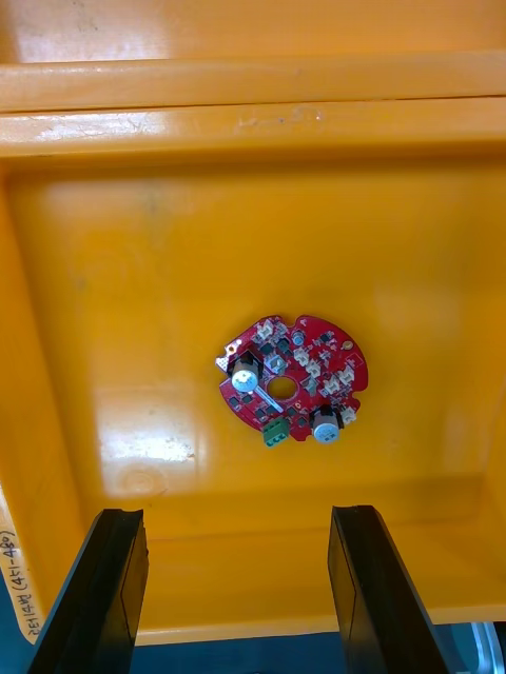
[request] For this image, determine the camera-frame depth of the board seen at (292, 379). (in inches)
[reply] 10.1
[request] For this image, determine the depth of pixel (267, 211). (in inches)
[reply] 9.0
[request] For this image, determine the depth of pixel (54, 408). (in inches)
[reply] 10.5
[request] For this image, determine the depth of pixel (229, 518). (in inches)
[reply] 12.2
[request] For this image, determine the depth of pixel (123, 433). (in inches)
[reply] 11.0
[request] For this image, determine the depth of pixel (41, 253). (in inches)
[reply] 9.1
